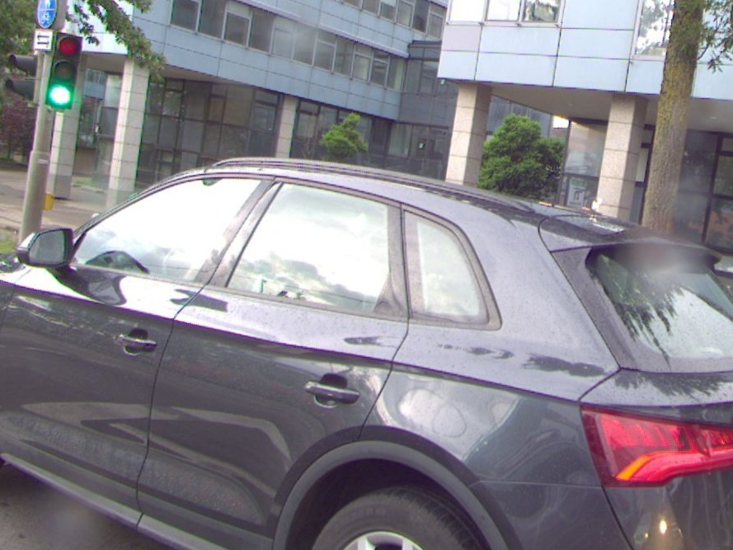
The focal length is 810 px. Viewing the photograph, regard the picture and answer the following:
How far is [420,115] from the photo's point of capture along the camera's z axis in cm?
4371

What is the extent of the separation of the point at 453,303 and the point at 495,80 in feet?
64.7

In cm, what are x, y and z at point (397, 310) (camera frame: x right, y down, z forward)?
(15, 16, 379)

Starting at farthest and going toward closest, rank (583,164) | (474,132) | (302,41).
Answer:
(302,41), (583,164), (474,132)

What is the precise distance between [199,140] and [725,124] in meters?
27.3

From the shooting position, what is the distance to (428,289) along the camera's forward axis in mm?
2666

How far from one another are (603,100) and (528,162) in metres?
7.95

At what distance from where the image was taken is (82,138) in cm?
6549

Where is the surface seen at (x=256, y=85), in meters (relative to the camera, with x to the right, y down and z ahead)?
(-4.80, -8.29, 38.33)

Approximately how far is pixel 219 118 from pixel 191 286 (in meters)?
41.9

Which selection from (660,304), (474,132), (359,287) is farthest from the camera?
(474,132)

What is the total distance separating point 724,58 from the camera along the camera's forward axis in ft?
18.5

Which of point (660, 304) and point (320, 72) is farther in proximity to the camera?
point (320, 72)

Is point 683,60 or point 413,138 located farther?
point 413,138

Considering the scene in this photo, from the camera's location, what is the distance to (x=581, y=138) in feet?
87.2

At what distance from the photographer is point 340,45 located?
44.3m

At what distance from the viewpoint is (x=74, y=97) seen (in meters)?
10.0

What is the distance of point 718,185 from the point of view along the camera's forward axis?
2357 cm

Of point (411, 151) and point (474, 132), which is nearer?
point (474, 132)

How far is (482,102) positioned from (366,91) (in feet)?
68.4

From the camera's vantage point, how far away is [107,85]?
4795 centimetres

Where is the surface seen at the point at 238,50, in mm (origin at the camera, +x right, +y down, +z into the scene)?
(-5464, -9496, 37321)

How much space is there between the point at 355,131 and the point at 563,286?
119 ft
